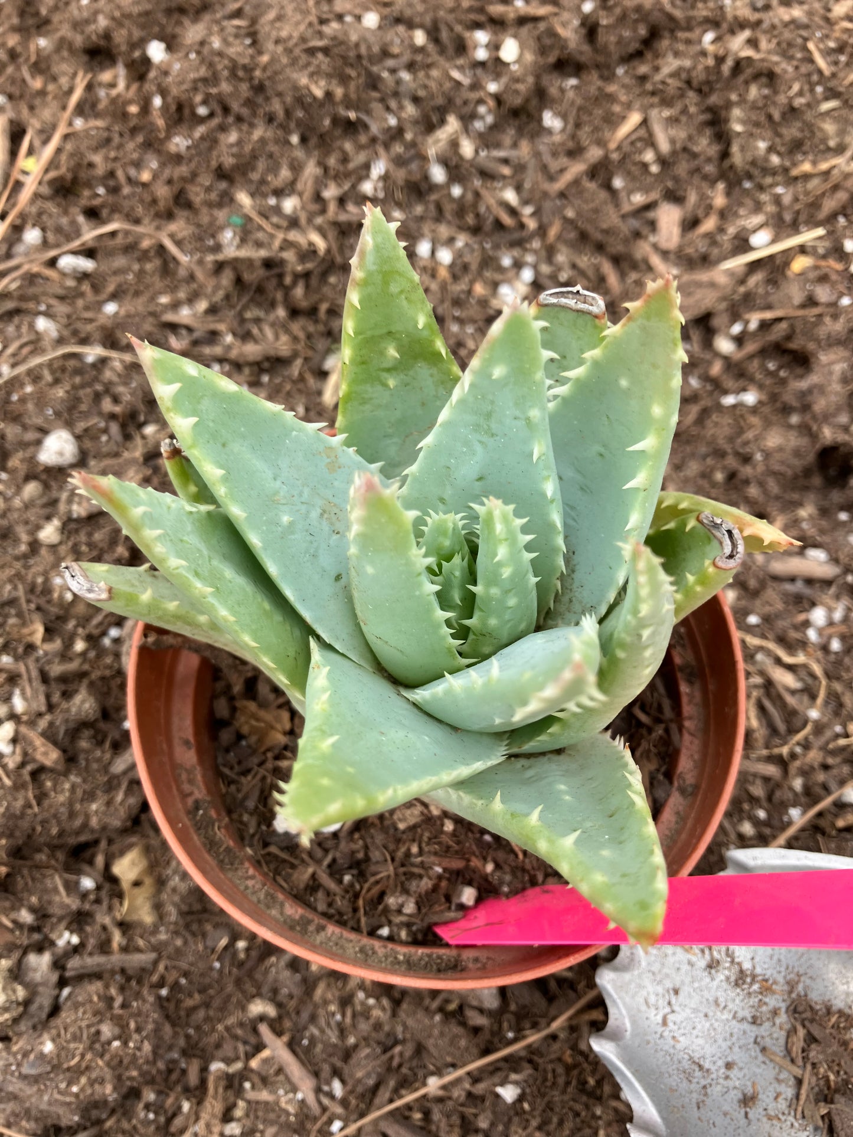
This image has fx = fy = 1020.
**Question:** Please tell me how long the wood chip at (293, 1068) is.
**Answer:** Approximately 2.1 centimeters.

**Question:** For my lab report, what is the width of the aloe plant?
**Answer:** Approximately 10.4 centimeters.

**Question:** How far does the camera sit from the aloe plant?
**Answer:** Approximately 15.0 centimeters.

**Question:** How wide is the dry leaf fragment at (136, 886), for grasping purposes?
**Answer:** Approximately 0.7 centimeters.

